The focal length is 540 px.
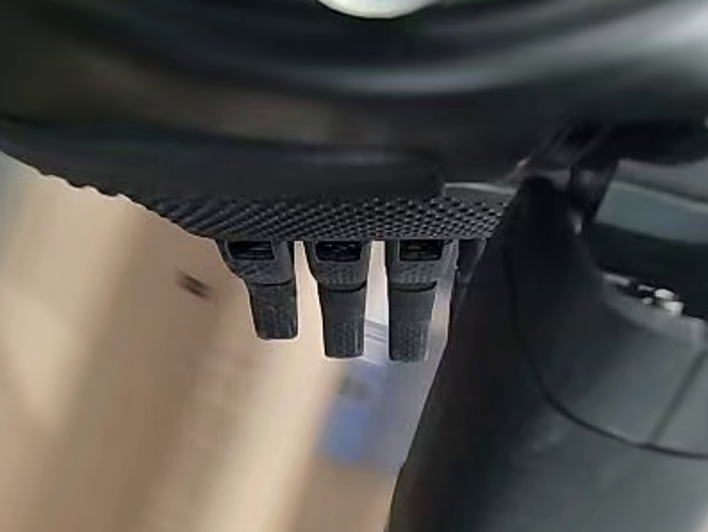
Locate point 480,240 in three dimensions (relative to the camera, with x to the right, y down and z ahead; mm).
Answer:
(24, -5, 102)

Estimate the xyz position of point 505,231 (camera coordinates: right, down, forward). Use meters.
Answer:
(0.018, -0.004, 0.065)

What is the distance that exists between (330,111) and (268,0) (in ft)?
0.035

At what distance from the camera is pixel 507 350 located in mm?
59

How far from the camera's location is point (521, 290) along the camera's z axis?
59 mm

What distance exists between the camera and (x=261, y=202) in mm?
87

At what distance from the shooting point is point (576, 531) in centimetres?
5.8

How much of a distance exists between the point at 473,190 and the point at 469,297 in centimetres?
1.8

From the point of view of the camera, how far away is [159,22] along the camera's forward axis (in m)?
0.053

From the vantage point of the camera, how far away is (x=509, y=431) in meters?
0.059

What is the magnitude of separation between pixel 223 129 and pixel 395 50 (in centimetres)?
2.0

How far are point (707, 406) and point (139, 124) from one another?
0.208ft

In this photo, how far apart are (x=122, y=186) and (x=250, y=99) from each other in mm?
23

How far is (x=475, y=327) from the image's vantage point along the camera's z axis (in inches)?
2.52

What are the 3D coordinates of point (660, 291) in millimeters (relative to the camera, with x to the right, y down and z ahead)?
(34, 3, 58)

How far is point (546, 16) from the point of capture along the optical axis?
0.047m

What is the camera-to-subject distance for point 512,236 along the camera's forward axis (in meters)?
0.063

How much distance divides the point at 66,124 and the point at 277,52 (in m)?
0.023
